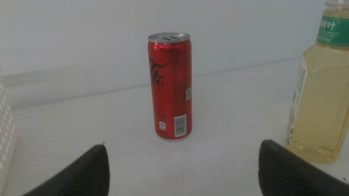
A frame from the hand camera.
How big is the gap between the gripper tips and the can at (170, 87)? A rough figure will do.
approx. 19 centimeters
